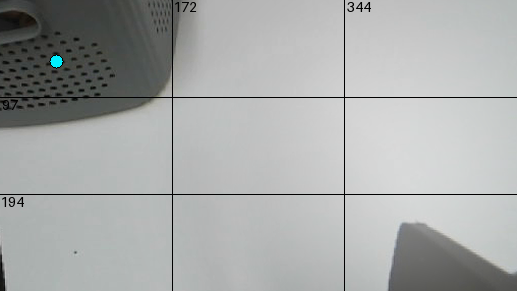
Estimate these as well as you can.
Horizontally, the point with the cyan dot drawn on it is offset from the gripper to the left.
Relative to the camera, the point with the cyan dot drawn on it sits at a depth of 15.5 inches.
